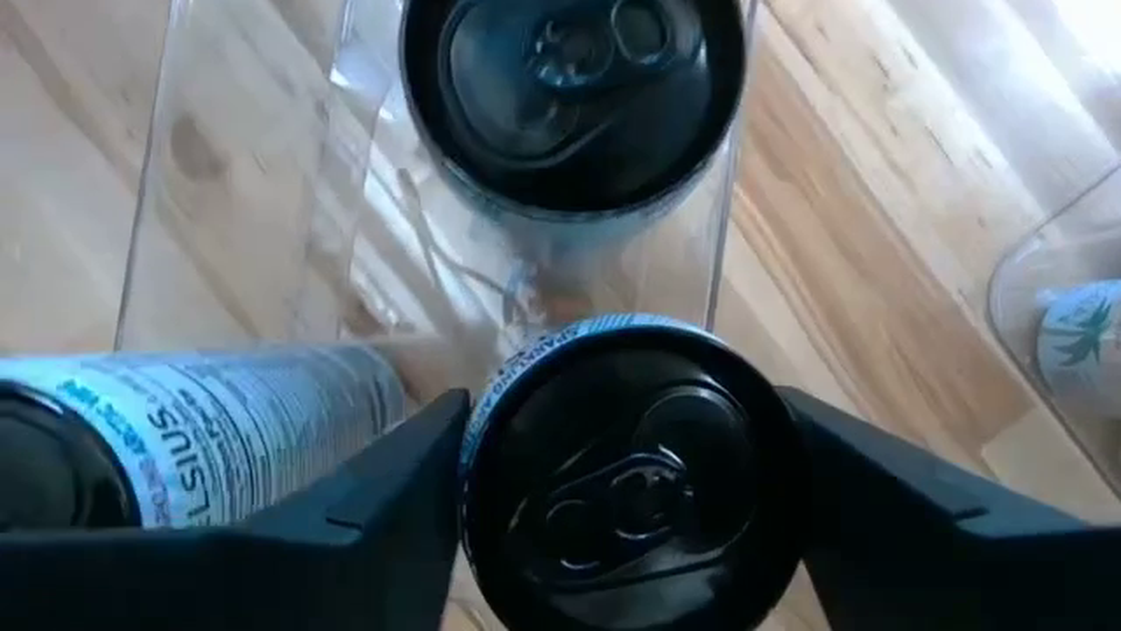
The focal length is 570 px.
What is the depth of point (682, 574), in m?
0.086
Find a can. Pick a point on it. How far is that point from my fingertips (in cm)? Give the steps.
Where the fingertips would meet: at (626, 413), depth: about 10.9 cm
Can: at (636, 470), depth: about 8.6 cm
Ahead = object depth - fingertip depth = 8.6 - 10.9 = -2.3 cm
Right of the fingertips: about -0.1 cm
Down from the fingertips: about 0.5 cm
Straight-line distance = sqrt(ahead^2 + right^2 + down^2) = sqrt((-2.3)^2 + (-0.1)^2 + 0.5^2) = 2.4 cm
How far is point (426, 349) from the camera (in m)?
0.245
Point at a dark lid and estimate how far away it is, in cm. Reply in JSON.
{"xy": [63, 491], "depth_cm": 8.4}
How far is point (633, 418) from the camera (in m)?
0.087
